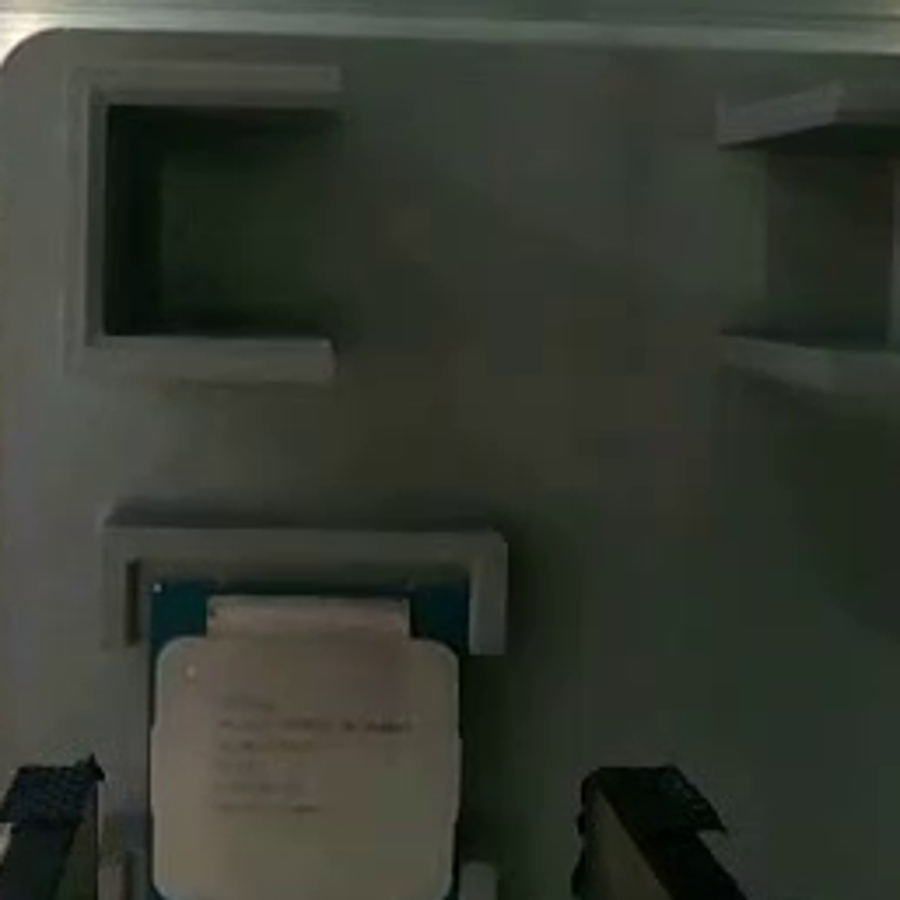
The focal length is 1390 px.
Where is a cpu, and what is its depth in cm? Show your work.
Pixel: (302, 807)
Edges: (148, 760), (460, 767)
Apparent span = √((460 − 148)² + (767 − 760)²) = 312 px
Real span ≈ 4.4 cm
Distance = focal length × real span / apparent span = 1390 × 4.4 / 312 = 19.6 cm
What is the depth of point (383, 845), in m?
0.20
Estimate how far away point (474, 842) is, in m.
0.21
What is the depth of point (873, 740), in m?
0.21
